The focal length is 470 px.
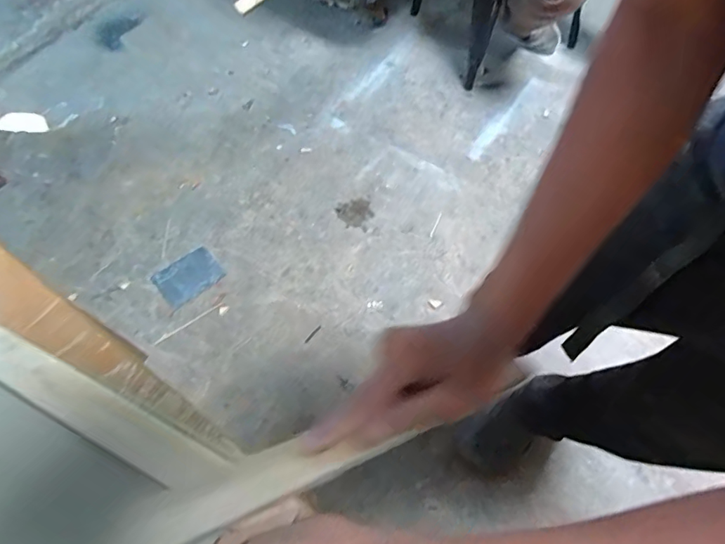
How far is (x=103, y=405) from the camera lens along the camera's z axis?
28.9 centimetres

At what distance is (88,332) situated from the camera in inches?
12.76

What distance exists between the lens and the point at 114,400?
0.961ft

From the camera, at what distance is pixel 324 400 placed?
1083 millimetres

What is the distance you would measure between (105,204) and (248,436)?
0.77 metres

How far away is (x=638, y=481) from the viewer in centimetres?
98.6

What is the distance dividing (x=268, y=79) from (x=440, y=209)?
0.73 meters

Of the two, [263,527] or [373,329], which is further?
[373,329]

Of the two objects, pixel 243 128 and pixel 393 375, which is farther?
pixel 243 128

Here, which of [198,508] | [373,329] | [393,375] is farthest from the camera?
[373,329]

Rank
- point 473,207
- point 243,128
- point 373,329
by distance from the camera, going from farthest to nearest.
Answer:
point 243,128
point 473,207
point 373,329

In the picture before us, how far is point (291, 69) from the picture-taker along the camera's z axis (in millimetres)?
1569

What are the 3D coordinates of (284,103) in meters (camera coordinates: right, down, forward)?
(-0.250, -0.536, 1.512)

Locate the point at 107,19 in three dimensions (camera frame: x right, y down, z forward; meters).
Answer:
(-0.916, -0.905, 1.702)

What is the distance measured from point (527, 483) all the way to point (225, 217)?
0.99 metres

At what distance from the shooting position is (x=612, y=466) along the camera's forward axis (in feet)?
3.29

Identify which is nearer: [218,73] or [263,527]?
[263,527]

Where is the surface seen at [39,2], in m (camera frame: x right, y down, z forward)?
(-1.175, -0.980, 1.727)

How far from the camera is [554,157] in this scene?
0.33m

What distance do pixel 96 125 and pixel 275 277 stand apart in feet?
2.54

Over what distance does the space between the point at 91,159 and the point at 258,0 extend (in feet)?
2.52

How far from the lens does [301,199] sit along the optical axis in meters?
1.33

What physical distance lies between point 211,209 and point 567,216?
116.2cm
